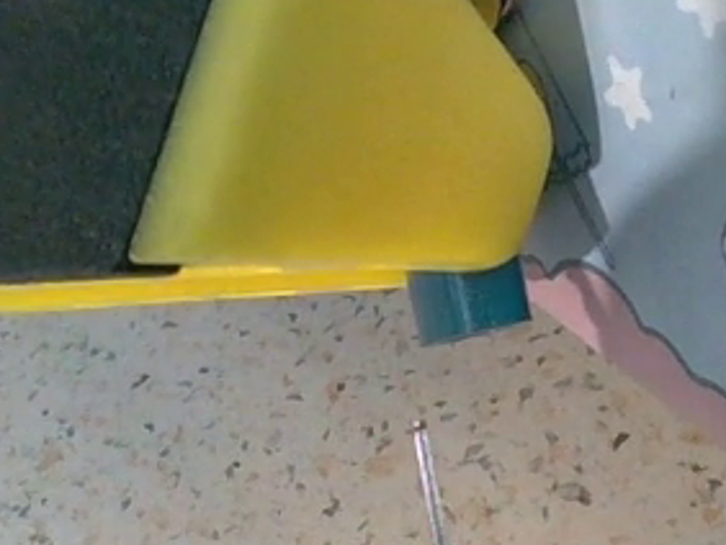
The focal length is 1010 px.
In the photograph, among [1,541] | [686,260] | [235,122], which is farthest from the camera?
[1,541]

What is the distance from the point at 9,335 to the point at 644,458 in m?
0.15

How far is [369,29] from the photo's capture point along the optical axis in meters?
0.08

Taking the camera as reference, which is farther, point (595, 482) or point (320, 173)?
point (595, 482)

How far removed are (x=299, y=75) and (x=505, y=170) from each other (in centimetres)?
2.5

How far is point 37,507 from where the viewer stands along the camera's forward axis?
8.22 inches

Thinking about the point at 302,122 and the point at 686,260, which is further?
the point at 686,260

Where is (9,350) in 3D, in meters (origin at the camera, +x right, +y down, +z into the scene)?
(-0.082, 0.019, 0.243)

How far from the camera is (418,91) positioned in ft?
0.27

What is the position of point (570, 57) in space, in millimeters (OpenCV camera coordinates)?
(21, -21, 100)

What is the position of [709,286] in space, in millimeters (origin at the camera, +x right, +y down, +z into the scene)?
(33, 1, 94)

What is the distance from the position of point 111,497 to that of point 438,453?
68mm

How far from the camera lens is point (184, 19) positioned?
0.07 meters

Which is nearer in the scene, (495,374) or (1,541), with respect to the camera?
(495,374)

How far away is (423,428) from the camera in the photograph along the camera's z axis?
0.18 meters

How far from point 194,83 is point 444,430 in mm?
121

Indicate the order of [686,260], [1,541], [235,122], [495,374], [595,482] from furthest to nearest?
[1,541]
[495,374]
[595,482]
[686,260]
[235,122]

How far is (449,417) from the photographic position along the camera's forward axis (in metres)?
0.18

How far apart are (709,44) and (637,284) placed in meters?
0.03

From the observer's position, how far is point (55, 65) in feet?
0.23

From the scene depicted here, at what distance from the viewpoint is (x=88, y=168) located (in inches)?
2.77

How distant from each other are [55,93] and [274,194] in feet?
0.05

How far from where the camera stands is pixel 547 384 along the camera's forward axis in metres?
0.18
